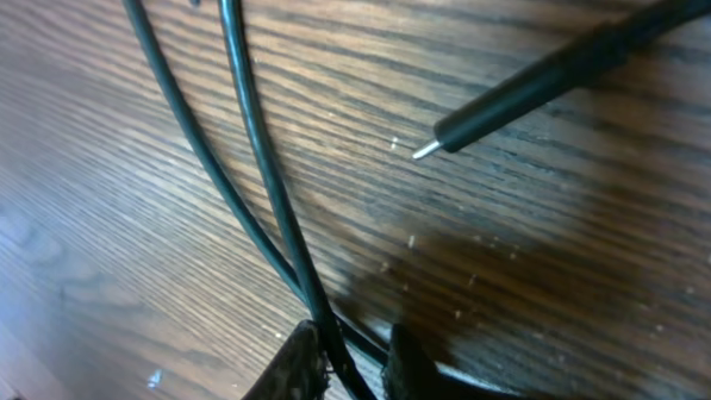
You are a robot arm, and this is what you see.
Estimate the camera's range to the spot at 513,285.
8.1cm.

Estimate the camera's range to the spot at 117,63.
13.1cm.

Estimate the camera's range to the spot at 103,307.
19.3cm.

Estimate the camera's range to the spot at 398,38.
8.0cm.

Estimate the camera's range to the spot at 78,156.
16.3cm.

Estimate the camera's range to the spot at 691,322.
6.7cm.

